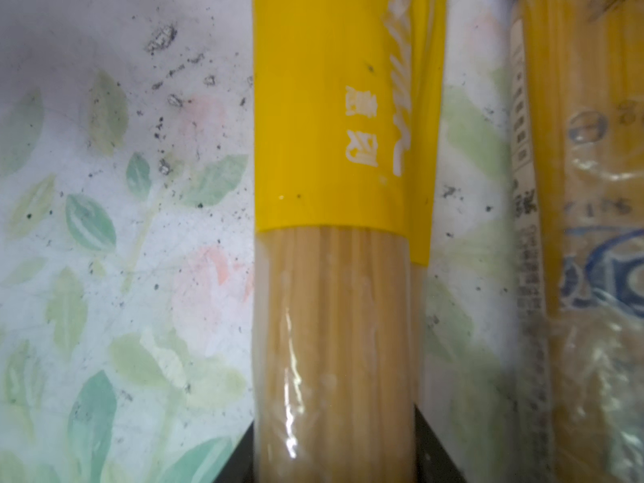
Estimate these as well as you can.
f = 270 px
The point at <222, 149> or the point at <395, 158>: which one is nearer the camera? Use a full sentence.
Checking the point at <222, 149> against the point at <395, 158>, the one with less depth is the point at <395, 158>.

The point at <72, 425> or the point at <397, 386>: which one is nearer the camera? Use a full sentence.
Checking the point at <72, 425> against the point at <397, 386>, the one with less depth is the point at <397, 386>.

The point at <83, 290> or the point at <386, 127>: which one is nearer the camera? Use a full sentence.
Checking the point at <83, 290> against the point at <386, 127>, the one with less depth is the point at <386, 127>.

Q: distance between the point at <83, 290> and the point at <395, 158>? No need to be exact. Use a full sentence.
A straight line from the point at <83, 290> to the point at <395, 158> would be 154 millimetres long.

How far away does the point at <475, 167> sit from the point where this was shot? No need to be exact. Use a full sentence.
The distance between the camera and the point at <475, 167> comes out to 113 millimetres.

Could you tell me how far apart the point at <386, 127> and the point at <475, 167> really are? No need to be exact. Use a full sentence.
Measured point to point, the point at <386, 127> and the point at <475, 167> are 57 millimetres apart.

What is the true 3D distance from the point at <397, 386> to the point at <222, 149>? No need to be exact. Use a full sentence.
The distance separating the point at <397, 386> and the point at <222, 149> is roughly 122 millimetres.

